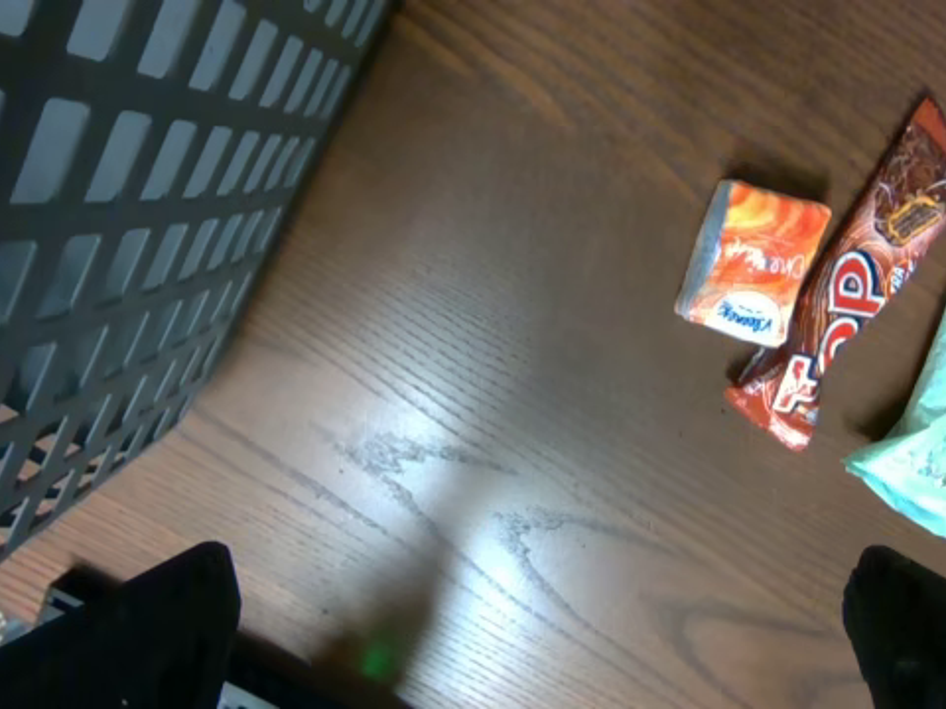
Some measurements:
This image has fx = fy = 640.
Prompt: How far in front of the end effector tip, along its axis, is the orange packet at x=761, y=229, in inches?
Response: About 9.2 in

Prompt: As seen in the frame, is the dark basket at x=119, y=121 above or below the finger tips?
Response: Above

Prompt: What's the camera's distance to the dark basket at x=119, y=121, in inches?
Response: About 6.5 in

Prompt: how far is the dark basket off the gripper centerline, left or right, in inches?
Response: Left 4.2 in

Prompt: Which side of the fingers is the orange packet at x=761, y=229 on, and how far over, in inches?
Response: Right 4.3 in

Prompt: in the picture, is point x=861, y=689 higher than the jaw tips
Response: No

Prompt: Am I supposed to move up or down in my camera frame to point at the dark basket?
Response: Up

